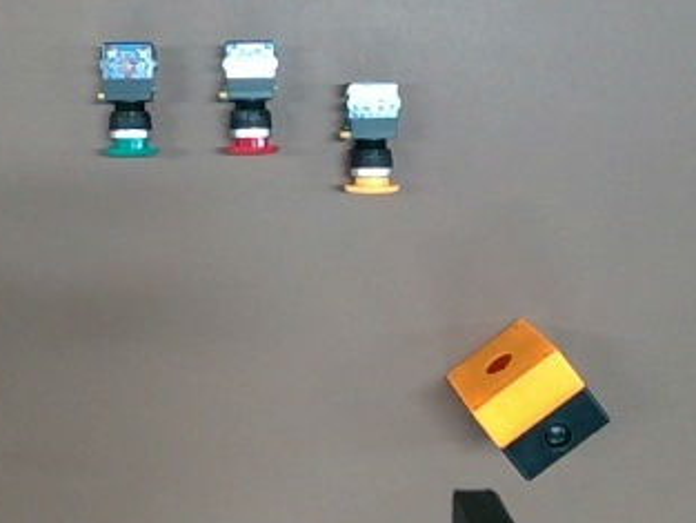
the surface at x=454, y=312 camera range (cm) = 65.4
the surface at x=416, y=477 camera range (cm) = 68.1
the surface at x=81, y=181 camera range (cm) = 59.8
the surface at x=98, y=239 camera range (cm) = 60.9
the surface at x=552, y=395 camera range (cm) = 59.6
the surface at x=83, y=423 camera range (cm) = 63.8
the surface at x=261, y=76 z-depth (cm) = 56.9
